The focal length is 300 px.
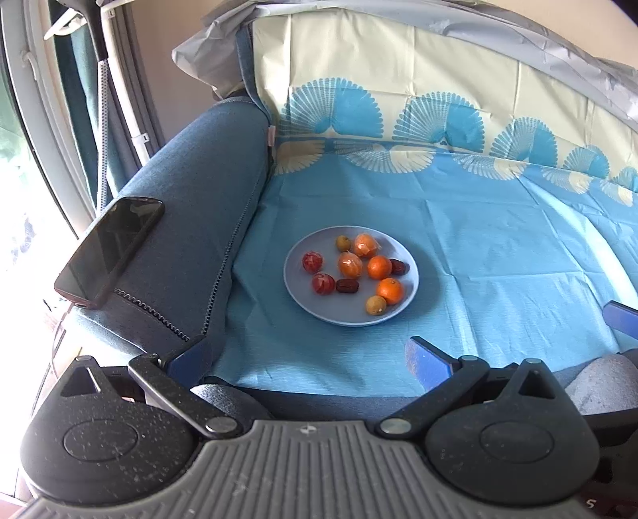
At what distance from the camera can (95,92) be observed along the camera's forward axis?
1.739 feet

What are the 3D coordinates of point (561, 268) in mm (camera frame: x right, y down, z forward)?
(482, 2, 420)

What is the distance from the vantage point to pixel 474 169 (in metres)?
0.655

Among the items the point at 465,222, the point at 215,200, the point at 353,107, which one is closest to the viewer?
the point at 215,200

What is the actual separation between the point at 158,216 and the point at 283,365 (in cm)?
23.1

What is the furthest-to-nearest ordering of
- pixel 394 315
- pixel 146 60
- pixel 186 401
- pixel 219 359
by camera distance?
pixel 146 60 > pixel 394 315 > pixel 219 359 > pixel 186 401

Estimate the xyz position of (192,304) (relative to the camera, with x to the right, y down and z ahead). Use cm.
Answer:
(-13.6, 4.3, 32.3)

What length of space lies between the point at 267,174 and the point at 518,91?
29.05 inches

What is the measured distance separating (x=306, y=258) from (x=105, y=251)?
0.918 feet

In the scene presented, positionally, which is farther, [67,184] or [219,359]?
[67,184]

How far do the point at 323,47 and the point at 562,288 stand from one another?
28.91 inches

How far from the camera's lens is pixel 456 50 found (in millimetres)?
535

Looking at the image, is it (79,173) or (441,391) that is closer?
(441,391)

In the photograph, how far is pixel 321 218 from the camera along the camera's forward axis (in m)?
0.546

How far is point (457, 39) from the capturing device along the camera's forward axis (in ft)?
1.692

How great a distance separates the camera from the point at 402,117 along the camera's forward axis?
660mm

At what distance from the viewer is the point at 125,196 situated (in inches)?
13.70

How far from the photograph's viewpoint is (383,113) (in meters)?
0.659

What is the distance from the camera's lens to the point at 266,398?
0.317 metres

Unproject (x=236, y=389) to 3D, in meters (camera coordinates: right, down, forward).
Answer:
(-0.086, 0.141, 0.316)

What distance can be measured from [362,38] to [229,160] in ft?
1.498

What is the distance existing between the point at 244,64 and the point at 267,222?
44.0 cm

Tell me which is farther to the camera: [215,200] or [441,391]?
[215,200]
